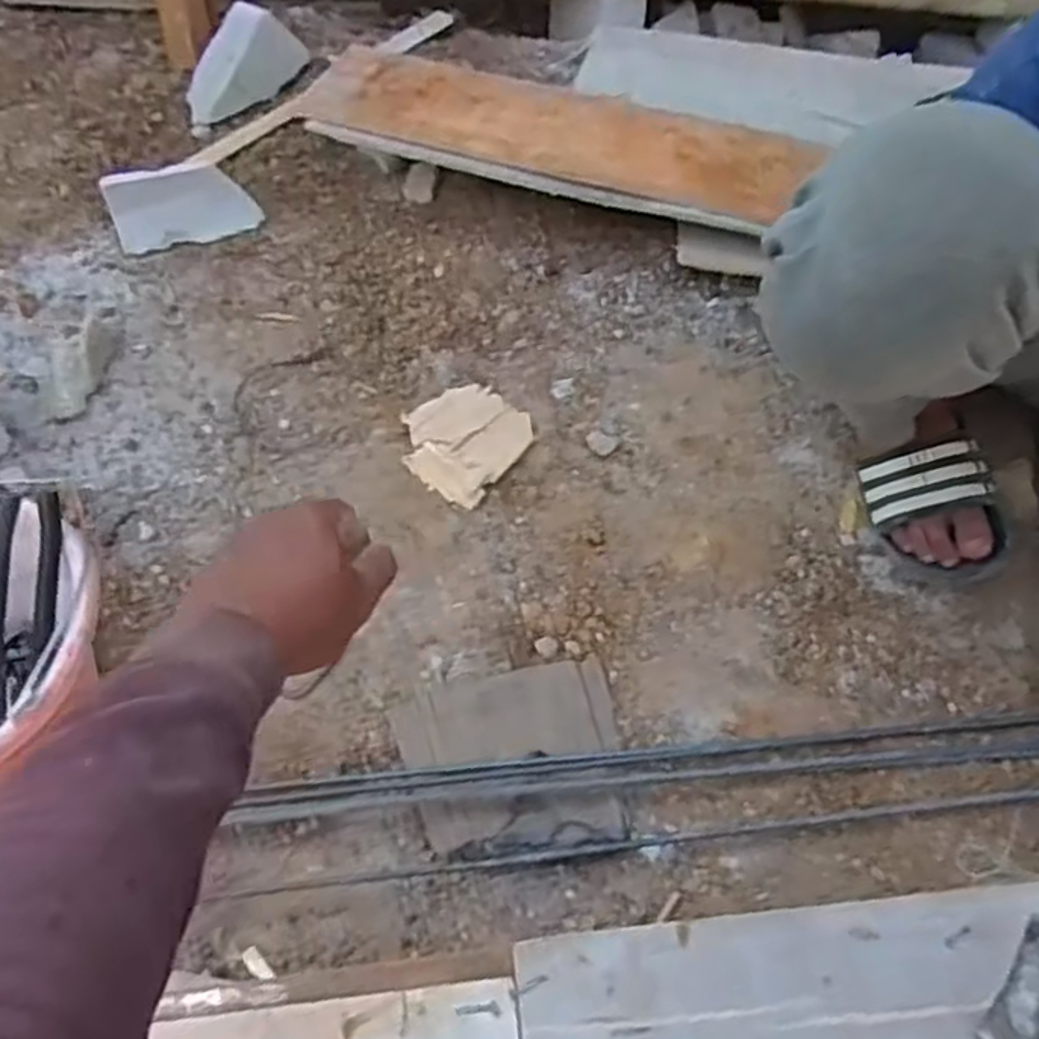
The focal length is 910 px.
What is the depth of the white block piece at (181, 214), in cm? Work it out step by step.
Endpoints: (113, 226), (255, 200)
True span ≈ 17.1 cm
Span in the image = √((255 − 113)² + (226 − 200)²) = 144 px
Depth = focal length × true span / span in the image = 910 × 17.1 / 144 = 108.1 cm
